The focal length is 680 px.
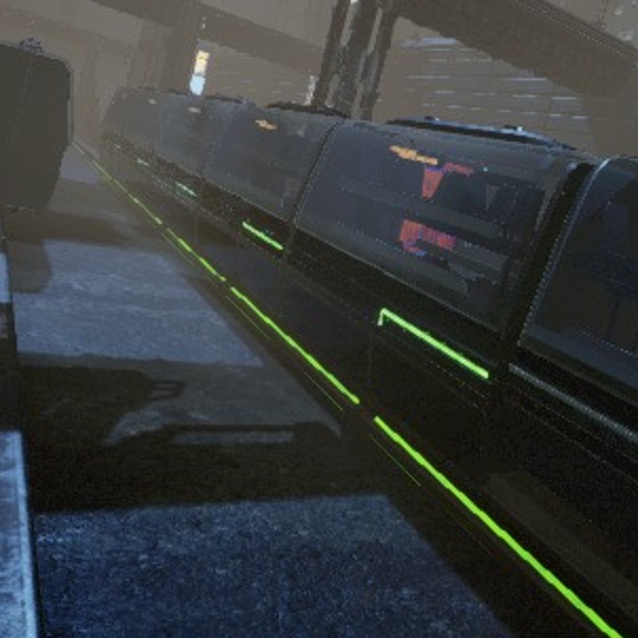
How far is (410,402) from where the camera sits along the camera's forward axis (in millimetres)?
11299

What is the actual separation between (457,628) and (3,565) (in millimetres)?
4874

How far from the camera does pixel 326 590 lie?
8753mm

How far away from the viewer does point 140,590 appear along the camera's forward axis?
27.2 feet

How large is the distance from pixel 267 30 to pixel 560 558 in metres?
50.0

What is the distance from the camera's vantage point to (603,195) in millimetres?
9084

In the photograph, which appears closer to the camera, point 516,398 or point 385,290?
point 516,398

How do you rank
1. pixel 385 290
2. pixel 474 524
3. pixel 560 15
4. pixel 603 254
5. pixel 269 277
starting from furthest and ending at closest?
pixel 560 15
pixel 269 277
pixel 385 290
pixel 474 524
pixel 603 254

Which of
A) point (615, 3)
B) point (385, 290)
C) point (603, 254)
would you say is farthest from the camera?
point (615, 3)

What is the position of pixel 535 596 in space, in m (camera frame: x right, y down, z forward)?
(2.99, 3.74, 9.27)

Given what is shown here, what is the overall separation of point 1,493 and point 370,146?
423 inches

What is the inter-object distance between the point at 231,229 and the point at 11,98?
7.78 meters

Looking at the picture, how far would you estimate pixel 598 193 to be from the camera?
9043 millimetres

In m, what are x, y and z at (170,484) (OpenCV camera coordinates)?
(-1.96, 2.26, 10.55)

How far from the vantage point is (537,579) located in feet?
30.5

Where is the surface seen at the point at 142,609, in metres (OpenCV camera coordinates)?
(-1.71, 2.96, 7.99)

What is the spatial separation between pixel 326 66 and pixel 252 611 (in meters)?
22.1

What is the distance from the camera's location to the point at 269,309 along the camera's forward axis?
62.7 ft

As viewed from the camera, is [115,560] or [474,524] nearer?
[115,560]

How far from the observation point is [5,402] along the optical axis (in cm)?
1041

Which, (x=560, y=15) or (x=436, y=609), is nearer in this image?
(x=436, y=609)

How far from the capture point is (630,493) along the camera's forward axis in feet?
23.2

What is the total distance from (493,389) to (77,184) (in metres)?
35.9
